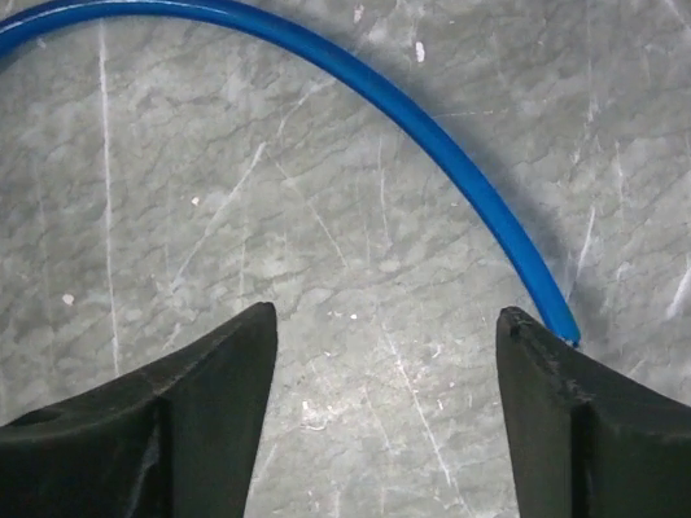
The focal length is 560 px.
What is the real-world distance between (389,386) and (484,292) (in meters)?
0.067

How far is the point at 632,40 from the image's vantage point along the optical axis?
21.1 cm

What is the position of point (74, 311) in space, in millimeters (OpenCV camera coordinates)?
(-145, 28, 322)

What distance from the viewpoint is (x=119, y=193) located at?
0.973 ft

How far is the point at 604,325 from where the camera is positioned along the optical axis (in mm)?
239

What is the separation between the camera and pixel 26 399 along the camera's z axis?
347 millimetres

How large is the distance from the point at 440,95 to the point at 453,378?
0.131m

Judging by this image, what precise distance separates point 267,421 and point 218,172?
0.130 m

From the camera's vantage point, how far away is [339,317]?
0.905 feet

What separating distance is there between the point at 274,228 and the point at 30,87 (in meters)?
0.145

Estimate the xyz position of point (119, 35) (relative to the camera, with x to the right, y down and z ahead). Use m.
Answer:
(-0.106, -0.106, 0.277)

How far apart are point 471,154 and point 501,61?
41mm

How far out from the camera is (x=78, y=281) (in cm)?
31.7

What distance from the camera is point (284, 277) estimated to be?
0.918ft

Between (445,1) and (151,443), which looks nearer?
(151,443)

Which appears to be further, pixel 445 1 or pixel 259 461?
pixel 259 461

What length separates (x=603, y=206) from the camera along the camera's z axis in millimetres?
228

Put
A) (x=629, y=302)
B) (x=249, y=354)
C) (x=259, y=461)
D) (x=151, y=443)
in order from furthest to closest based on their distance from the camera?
(x=259, y=461)
(x=629, y=302)
(x=249, y=354)
(x=151, y=443)

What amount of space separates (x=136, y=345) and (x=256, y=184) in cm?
11.4

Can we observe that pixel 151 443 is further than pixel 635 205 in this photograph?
No

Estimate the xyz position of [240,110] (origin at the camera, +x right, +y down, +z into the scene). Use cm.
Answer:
(-4.8, -6.9, 26.7)

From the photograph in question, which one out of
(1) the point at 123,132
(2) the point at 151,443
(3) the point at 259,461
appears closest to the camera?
(2) the point at 151,443

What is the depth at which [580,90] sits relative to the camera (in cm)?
22.1
